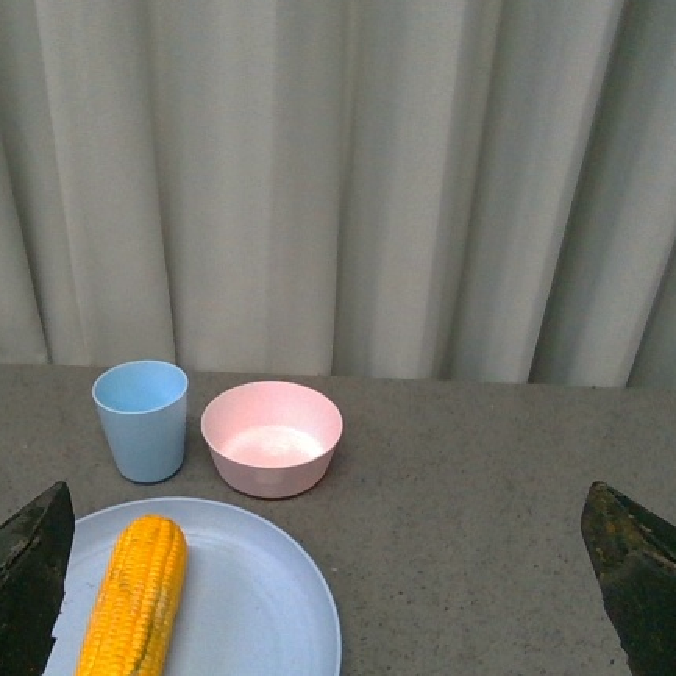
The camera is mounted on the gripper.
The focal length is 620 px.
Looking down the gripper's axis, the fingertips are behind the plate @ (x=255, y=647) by 17.1 centimetres.
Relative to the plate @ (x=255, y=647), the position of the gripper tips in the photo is higher.
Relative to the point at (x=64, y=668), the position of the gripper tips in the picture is higher.
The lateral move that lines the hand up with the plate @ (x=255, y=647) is 1.4 centimetres to the left.
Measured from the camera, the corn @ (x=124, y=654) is 33.8 centimetres away.
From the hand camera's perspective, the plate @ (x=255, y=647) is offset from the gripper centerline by 28.3 centimetres down.
